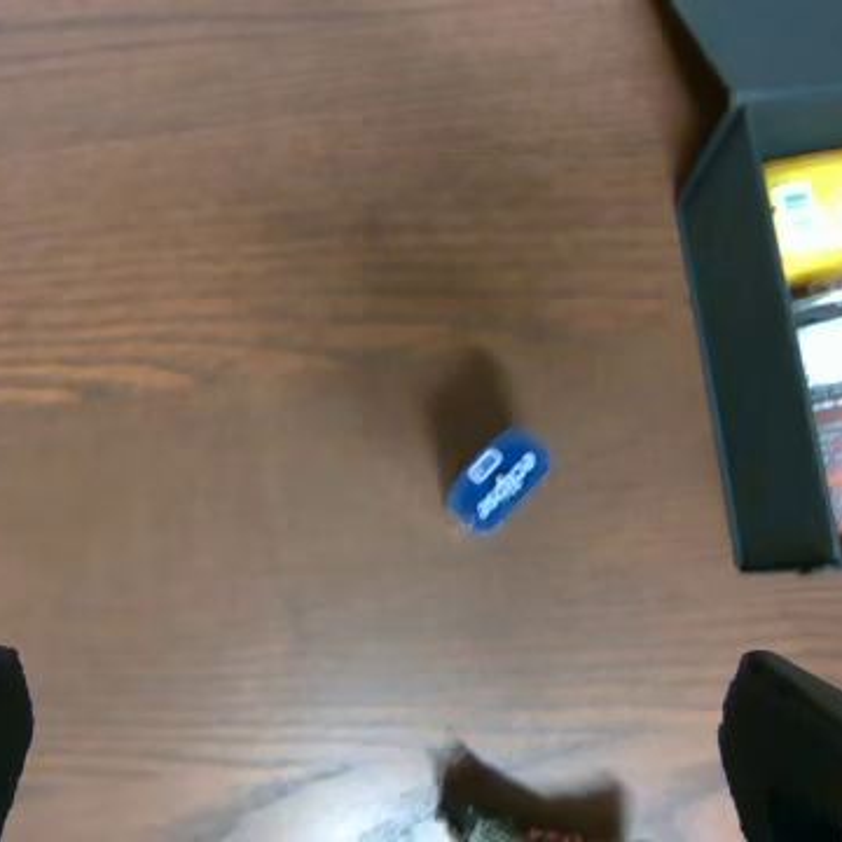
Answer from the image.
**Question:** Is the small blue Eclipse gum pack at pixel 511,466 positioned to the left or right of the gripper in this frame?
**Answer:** right

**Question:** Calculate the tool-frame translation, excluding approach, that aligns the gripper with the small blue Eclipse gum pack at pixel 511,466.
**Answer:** right: 5.2 cm, down: 6.3 cm

